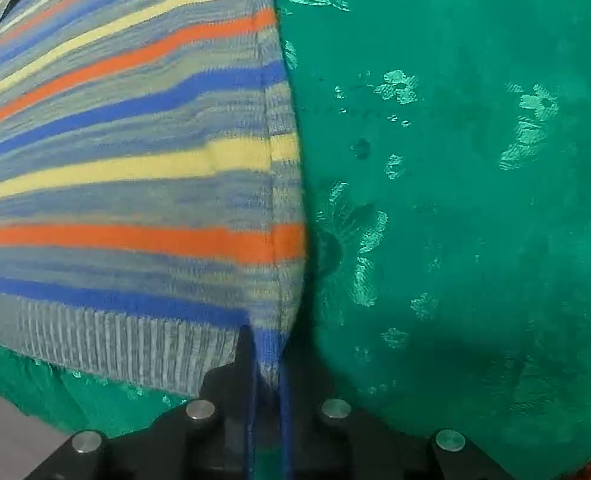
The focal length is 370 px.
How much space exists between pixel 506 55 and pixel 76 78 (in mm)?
186

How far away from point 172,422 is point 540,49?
6.17 inches

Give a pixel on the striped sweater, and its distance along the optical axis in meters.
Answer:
(120,145), 0.127 meters

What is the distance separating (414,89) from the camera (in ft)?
0.335

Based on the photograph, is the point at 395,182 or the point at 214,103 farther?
the point at 214,103

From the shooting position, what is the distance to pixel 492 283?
87mm

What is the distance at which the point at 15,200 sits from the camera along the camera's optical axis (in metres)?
0.134

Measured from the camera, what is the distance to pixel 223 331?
104 mm

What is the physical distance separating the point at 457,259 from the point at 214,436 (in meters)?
0.073

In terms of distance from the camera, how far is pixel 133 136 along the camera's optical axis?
126 mm

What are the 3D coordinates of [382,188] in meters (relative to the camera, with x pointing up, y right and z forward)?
(0.014, 0.024, 0.099)

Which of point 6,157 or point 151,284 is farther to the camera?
point 6,157

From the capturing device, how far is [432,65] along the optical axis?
0.336 feet

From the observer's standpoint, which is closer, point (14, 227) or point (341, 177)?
point (341, 177)

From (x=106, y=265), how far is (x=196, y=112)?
0.206ft

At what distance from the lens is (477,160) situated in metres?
0.094

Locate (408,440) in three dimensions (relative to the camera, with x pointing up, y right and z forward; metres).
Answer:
(-0.043, 0.025, 0.068)

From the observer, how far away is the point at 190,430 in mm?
65
